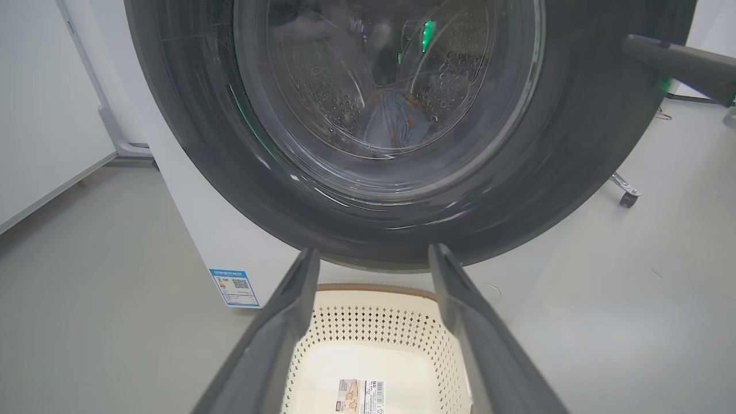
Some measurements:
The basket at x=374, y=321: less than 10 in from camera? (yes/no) No.
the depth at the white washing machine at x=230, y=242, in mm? 452 mm.
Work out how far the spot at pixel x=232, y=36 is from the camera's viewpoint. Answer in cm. 29 cm.
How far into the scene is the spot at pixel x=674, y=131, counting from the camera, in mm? 1688 mm.
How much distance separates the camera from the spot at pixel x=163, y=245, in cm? 71 cm.
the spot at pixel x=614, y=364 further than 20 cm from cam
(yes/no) Yes.
